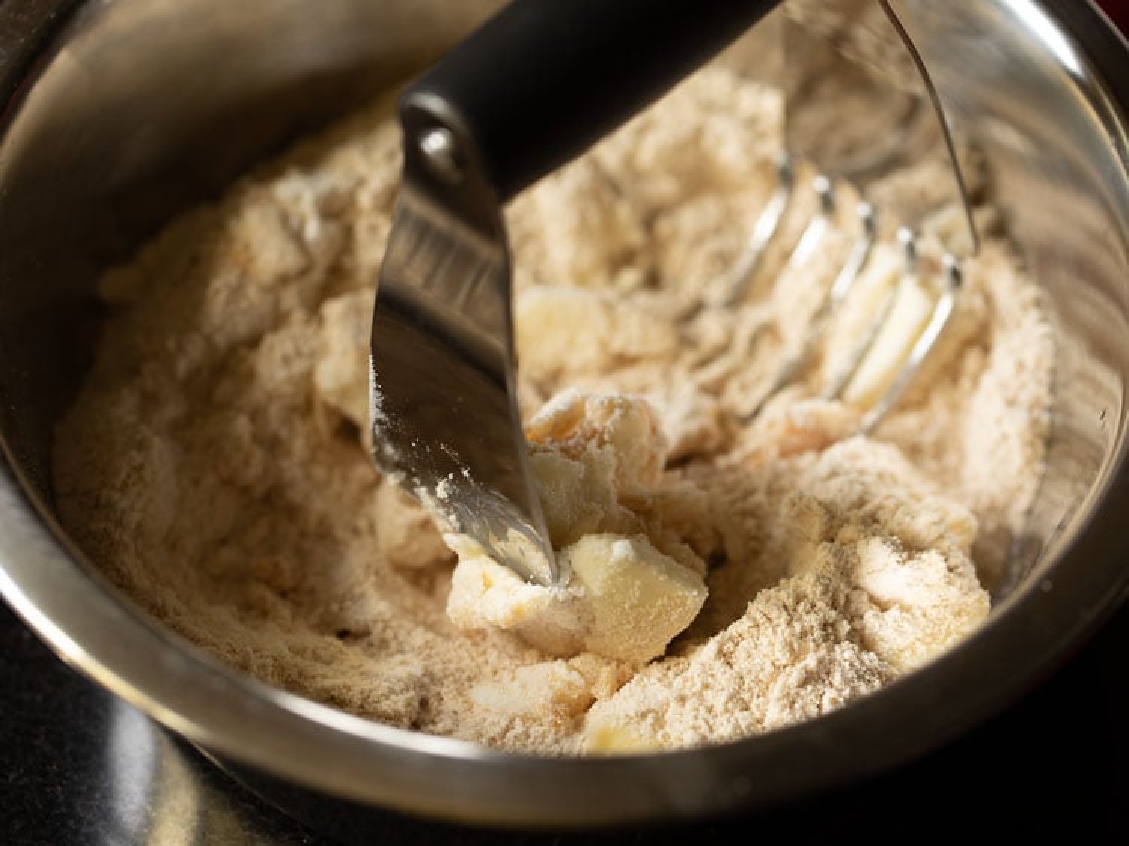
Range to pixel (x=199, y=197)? 390 millimeters
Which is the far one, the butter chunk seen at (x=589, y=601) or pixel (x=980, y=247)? pixel (x=980, y=247)
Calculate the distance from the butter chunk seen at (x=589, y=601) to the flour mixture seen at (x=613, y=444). 29 millimeters
